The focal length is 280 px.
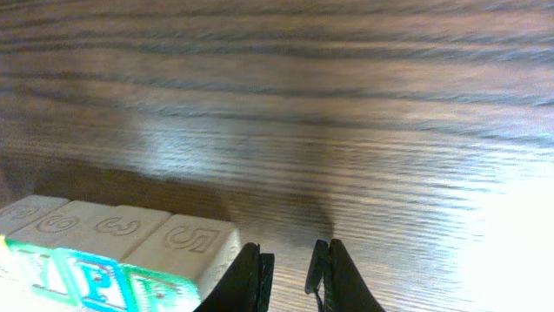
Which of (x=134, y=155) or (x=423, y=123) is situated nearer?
(x=423, y=123)

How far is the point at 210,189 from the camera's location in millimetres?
110

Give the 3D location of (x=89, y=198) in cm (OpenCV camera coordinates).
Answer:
(-9.2, 2.1, 13.6)

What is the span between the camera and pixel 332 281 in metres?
0.069

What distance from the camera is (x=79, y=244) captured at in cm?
10.1

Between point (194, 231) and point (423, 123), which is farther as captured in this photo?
point (194, 231)

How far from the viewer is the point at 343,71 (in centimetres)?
7.9

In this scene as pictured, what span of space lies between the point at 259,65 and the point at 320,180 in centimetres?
4.2

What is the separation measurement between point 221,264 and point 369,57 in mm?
82

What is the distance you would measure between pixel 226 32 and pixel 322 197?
6.1 cm

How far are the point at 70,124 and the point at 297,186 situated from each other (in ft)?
0.335

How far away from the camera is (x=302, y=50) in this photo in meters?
0.081

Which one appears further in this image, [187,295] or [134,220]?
[134,220]

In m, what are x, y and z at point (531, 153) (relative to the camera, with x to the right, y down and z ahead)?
(0.066, -0.001, 0.073)

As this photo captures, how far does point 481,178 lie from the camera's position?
7.9cm

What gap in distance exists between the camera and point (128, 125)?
0.111 meters

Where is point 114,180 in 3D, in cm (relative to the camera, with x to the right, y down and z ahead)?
(-7.3, 1.1, 12.5)

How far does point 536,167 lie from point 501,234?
2.2 centimetres

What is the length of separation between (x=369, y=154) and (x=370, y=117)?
0.012 meters

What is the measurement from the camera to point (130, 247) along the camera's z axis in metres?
0.099

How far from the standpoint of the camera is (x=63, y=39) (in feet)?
0.345
